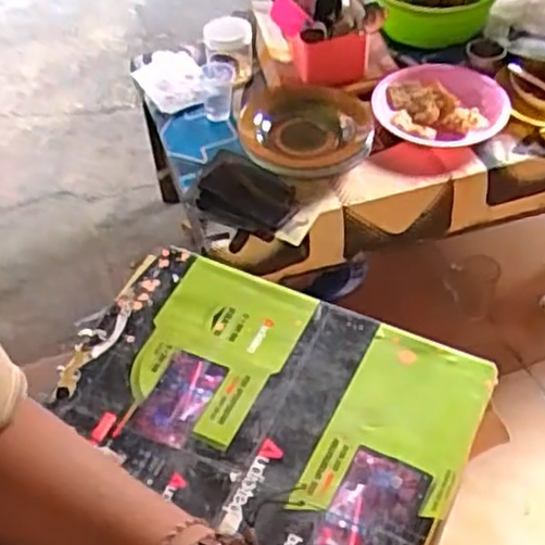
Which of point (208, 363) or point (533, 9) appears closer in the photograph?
point (208, 363)

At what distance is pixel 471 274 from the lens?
1528 mm

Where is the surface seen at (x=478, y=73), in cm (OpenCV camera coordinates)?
(37.2, -36.1, 141.4)

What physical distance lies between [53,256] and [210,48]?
2.183 feet

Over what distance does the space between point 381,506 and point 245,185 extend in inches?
24.94

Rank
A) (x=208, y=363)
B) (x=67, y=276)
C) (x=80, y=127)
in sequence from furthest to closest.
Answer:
(x=80, y=127) > (x=67, y=276) > (x=208, y=363)

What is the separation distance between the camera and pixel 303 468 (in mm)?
872

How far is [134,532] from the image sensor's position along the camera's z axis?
0.291m

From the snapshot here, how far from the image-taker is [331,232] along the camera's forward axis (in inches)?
49.67

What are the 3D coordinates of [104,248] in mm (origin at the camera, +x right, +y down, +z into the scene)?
(-397, -58, 1736)

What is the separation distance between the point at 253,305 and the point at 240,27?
24.08 inches

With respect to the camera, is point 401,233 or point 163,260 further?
point 401,233

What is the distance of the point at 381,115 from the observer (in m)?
1.349

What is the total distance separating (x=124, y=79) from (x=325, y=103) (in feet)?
3.153

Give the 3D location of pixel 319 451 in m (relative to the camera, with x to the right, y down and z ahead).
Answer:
(0.056, 0.215, 0.888)

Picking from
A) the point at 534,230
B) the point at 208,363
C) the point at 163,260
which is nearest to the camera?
the point at 208,363

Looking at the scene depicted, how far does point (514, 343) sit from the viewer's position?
1.552m

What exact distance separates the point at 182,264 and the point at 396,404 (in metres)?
0.371

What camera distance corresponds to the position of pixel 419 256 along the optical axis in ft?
5.211

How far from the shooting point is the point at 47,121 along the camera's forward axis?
6.829 ft

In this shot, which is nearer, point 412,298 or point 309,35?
point 309,35

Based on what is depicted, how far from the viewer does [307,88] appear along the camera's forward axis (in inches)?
53.53

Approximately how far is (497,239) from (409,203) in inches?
16.00
